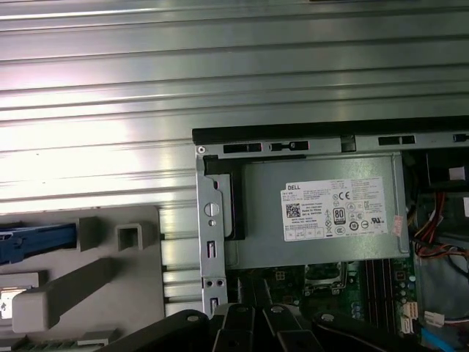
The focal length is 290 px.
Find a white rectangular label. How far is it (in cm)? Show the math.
Pixel: (333, 208)
Endpoints: (282, 212), (385, 204)
Apparent size = sqrt((385 - 282)**2 + (212 - 204)**2) = 103 px
True size ~ 7.8 cm
Distance = focal length * true size / apparent size = 290 * 7.8 / 103 = 22.0 cm
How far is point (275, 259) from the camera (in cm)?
21.1
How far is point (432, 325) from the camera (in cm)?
35.7
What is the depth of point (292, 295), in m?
0.345
